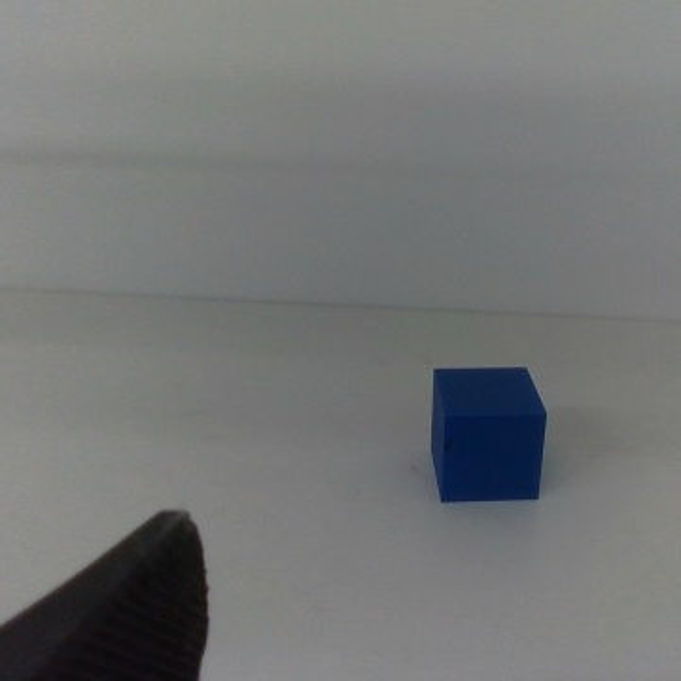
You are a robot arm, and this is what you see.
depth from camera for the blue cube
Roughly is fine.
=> 41 cm
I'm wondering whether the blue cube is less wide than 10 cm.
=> yes
